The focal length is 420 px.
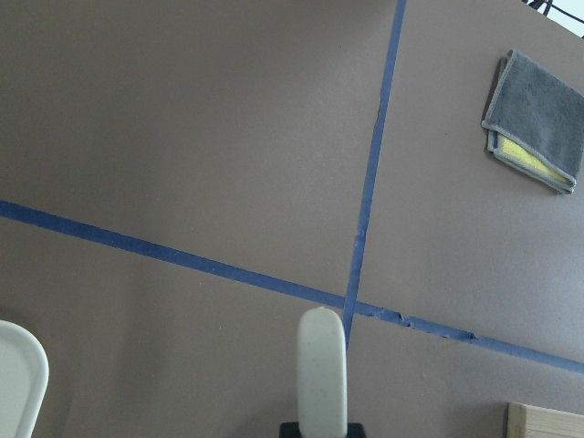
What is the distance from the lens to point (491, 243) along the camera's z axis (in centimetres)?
41.1

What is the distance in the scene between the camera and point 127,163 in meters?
0.30

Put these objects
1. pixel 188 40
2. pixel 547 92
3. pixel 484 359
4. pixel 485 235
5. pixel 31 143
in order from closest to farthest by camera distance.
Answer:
pixel 31 143, pixel 188 40, pixel 484 359, pixel 485 235, pixel 547 92

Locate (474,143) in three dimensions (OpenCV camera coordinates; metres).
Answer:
(0.183, -0.078, 0.427)

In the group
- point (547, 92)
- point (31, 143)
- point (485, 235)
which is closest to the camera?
point (31, 143)

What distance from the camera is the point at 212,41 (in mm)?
340

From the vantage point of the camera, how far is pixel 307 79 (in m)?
0.37

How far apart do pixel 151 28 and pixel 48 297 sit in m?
0.21

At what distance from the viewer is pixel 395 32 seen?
414 mm

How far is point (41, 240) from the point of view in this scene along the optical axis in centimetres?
27.1

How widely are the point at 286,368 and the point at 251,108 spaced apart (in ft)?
0.67

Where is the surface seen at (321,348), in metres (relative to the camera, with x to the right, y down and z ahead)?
(0.010, 0.045, 0.150)

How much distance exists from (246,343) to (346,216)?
13.1 centimetres

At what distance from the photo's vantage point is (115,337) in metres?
0.28

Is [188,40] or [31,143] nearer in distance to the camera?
[31,143]

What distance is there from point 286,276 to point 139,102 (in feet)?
0.55

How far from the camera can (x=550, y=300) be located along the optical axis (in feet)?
1.40

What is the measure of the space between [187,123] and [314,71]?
12.4cm

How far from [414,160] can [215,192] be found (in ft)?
0.62

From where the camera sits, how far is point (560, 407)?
0.41 m

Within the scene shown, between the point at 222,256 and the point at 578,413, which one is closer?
the point at 222,256

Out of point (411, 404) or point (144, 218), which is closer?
point (144, 218)

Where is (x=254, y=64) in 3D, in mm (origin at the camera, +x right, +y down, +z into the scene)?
(-32, -130, 350)
